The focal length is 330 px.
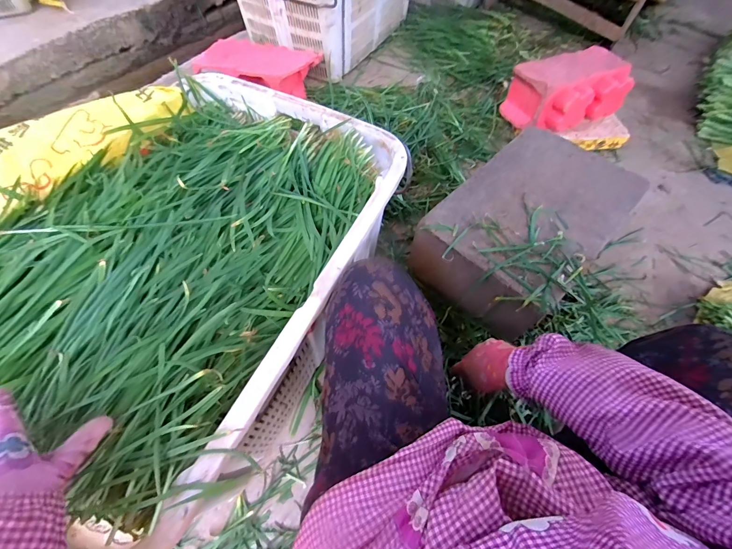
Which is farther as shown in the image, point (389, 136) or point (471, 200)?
point (471, 200)

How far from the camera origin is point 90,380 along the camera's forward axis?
356 mm

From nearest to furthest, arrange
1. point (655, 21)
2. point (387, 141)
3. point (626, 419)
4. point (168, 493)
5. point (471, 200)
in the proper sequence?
point (168, 493), point (626, 419), point (387, 141), point (471, 200), point (655, 21)

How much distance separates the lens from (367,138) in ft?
1.92

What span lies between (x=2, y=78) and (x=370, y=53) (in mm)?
1305

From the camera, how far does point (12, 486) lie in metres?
0.26

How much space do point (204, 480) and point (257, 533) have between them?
371mm

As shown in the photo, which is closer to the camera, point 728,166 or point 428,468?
point 428,468

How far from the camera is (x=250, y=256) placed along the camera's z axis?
48.8 cm

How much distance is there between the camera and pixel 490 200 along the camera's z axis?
27.24 inches

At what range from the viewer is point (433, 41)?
1.31 metres

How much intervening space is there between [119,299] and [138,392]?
11.9 cm

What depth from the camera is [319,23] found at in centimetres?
105.3

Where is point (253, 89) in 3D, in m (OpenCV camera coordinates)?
(-0.214, -0.351, 0.631)

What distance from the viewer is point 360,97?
1.05 meters

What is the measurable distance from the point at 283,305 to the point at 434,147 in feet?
2.55

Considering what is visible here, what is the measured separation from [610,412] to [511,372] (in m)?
0.11

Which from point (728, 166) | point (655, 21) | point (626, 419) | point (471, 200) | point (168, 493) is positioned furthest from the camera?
point (655, 21)

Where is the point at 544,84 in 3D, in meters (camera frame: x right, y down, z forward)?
(0.493, -0.523, 0.920)

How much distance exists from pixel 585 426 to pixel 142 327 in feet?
1.75

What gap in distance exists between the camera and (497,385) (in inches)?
19.34

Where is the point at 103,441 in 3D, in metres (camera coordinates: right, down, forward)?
(-0.259, 0.165, 0.329)

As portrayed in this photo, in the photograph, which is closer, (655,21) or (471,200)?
(471,200)
